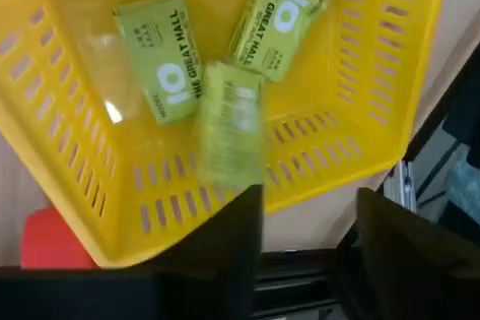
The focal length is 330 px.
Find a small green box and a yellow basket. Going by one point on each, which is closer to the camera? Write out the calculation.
Small green box: pixel (150, 18), depth ≈ 16.5 cm
Yellow basket: pixel (346, 77), depth ≈ 24.9 cm
Depths: 16.5 < 24.9
Closer: small green box
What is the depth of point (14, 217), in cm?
21.4
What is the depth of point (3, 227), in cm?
21.4
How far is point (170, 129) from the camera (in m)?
0.213
